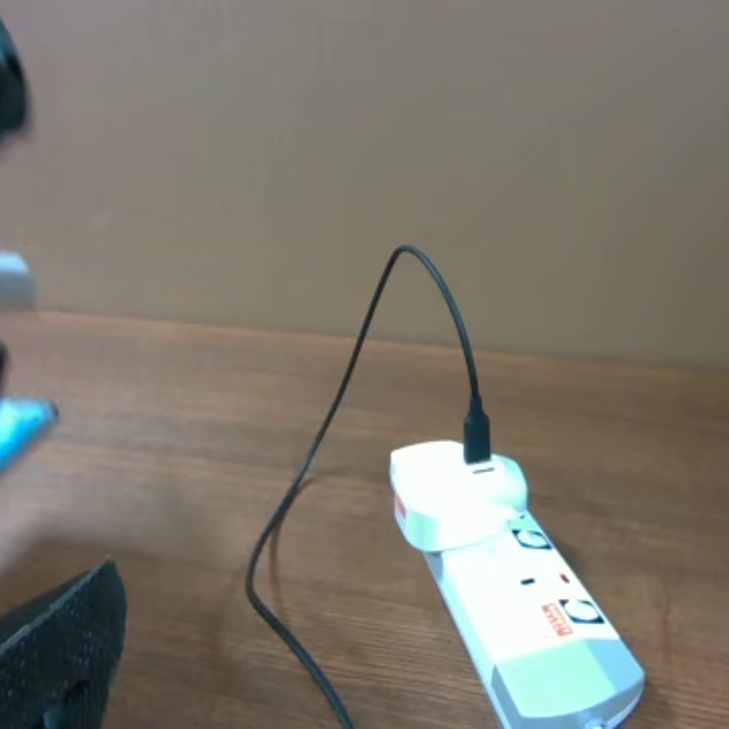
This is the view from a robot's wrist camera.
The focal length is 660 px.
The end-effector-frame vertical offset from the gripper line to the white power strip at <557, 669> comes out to 6.5 inches down.
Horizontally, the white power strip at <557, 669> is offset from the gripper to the right.
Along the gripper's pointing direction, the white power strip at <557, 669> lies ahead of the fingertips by 5.1 inches.
